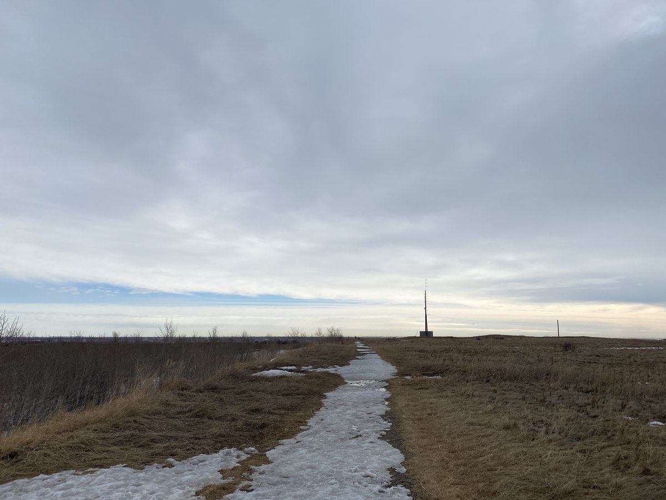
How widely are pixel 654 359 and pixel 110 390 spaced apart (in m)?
36.8

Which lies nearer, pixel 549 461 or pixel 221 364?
pixel 549 461

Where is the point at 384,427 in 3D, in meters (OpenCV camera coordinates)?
(1.33, 4.60, 10.31)

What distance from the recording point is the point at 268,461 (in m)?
7.58

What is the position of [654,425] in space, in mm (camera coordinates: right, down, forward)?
(7806, 4271, 9656)

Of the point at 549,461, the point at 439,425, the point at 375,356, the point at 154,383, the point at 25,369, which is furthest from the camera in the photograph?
the point at 375,356

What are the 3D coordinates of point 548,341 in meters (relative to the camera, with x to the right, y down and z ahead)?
(34.22, 14.58, 63.03)

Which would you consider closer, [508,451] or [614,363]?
[508,451]

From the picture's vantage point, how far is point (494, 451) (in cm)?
768

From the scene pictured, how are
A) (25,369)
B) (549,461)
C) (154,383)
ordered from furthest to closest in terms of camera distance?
(25,369) → (154,383) → (549,461)

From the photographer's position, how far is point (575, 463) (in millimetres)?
6738

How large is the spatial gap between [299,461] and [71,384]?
2449cm

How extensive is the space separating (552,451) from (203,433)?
7.40 metres

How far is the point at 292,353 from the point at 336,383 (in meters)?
17.7

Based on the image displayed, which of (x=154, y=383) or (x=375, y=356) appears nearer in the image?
(x=154, y=383)

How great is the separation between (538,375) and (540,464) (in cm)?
1428

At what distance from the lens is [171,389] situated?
14734 mm

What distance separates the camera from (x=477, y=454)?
25.2 ft

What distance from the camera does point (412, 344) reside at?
61.5 meters

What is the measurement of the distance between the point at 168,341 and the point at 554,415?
209 ft

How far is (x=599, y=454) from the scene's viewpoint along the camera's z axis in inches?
289

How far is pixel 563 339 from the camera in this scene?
75062mm

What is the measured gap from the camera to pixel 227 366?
77.3 feet
